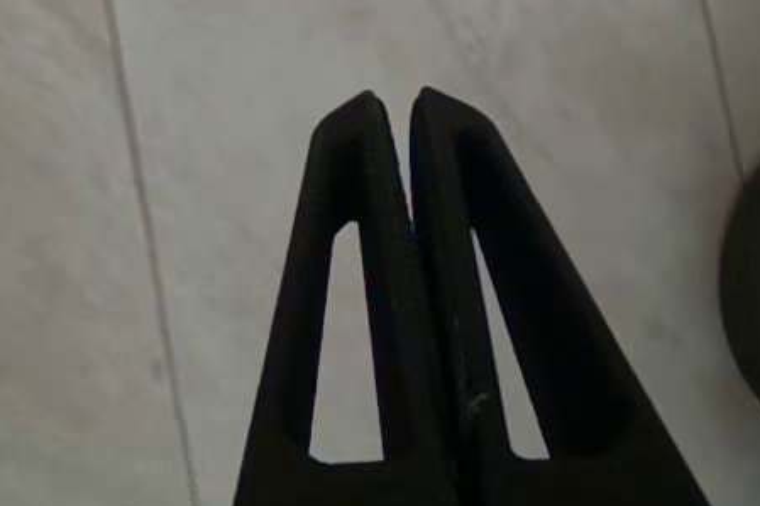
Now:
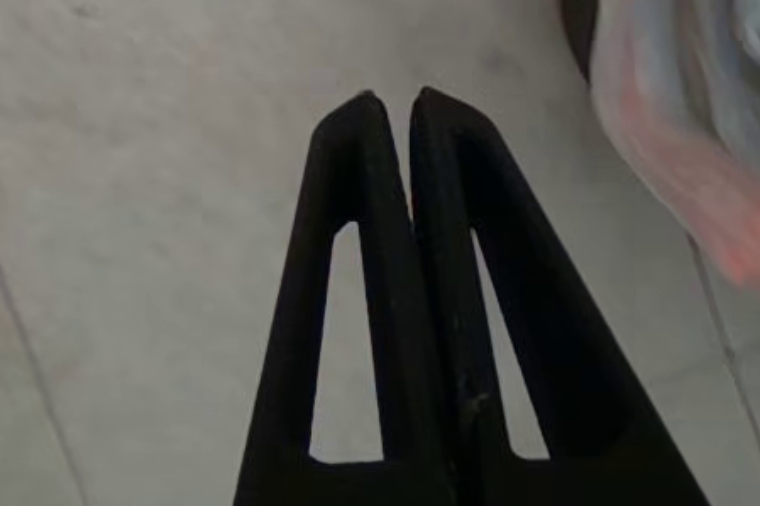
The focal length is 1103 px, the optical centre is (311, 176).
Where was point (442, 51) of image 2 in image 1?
[610, 313]
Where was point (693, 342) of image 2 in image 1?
out of view
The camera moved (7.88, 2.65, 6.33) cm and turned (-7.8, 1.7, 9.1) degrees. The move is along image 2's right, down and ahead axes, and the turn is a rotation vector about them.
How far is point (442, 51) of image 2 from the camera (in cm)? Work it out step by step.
Same point in image 1: (610, 313)
Lens distortion: small
Without the rotation = (610, 313) rotated by (7.8, -1.7, -9.1) degrees = (580, 117)
Disparity in x = 580 - 442 = 138 px
Pixels from centre = 580 - 311 = 269 px
Depth = (focal length * move right - pixels from centre * move ahead) / disparity = (1103 * 7.88 - 269 * 6.33) / 138 = (8691.64 - 1702.77) / 138 = 6988.87 / 138 = 50.6 cm
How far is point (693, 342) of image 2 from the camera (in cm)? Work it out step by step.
Same point in image 1: out of view, so can't triangulate
Depth by eye ≈ 51.6 cm
